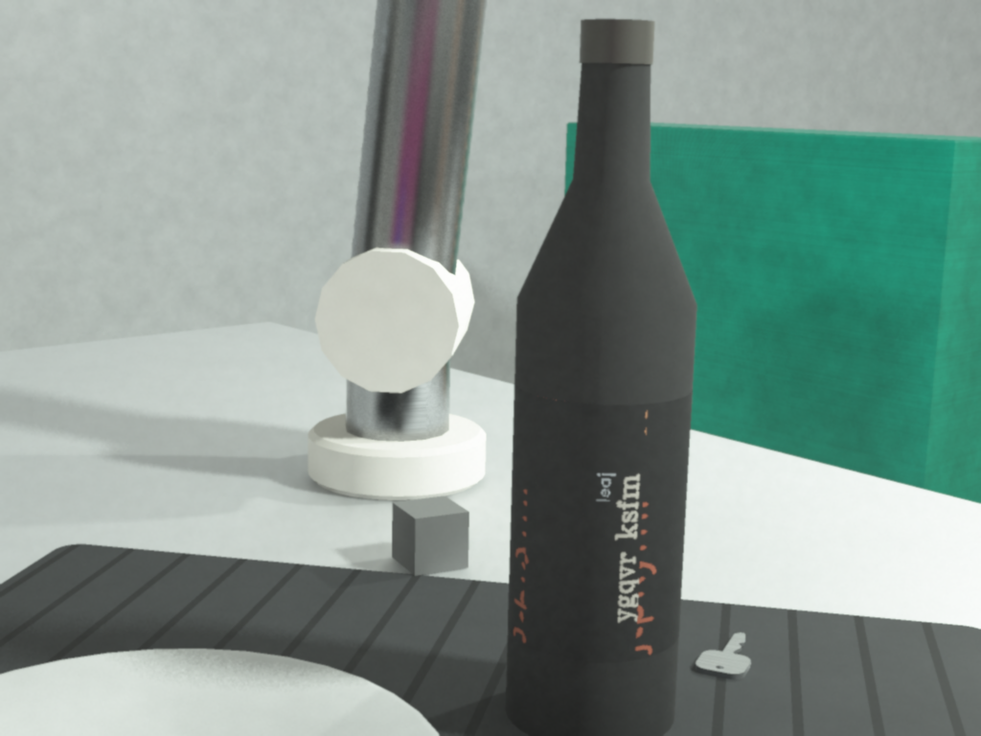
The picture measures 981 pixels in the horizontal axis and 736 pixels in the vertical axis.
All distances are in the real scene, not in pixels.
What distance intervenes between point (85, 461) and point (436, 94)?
375mm

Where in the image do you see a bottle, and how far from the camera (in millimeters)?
[602, 426], 545 millimeters

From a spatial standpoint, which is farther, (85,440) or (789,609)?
(85,440)

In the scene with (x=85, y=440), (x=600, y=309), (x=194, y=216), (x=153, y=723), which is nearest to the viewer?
(x=600, y=309)

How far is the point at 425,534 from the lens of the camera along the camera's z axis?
771mm

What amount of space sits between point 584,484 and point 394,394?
0.389 metres

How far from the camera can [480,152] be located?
4416 millimetres

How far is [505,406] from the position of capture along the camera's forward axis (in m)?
1.194

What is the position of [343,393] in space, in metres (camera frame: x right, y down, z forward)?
(-0.134, 0.023, 1.231)

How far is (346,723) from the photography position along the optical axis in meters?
0.563

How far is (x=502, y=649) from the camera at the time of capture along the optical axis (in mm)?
675

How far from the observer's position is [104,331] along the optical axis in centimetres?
397.2

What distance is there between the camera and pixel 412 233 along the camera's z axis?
90.2 centimetres

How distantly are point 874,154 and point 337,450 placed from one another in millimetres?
1646

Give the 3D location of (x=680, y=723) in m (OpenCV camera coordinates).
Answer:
(0.084, 0.157, 0.600)

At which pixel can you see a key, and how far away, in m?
[725, 660], 0.660 m

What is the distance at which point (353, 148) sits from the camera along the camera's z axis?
13.829ft

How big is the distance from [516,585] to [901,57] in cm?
498.3

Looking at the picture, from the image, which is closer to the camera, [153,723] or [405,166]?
[153,723]
